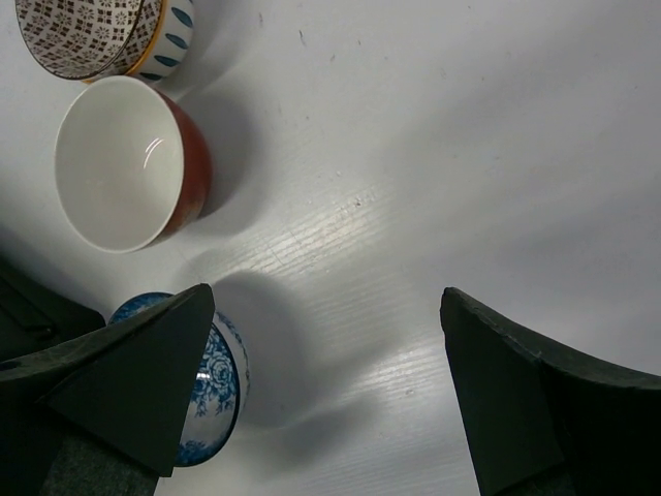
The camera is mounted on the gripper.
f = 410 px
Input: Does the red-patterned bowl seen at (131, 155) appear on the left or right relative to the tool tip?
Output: left
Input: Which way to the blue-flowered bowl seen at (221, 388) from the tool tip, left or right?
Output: left
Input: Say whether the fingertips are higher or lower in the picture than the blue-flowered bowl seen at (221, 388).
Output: Higher.
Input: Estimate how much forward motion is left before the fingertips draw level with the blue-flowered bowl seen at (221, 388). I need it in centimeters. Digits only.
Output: 2.1
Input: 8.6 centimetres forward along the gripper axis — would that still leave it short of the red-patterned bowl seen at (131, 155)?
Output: Yes.
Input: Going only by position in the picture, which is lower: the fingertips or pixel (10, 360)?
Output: Pixel (10, 360).
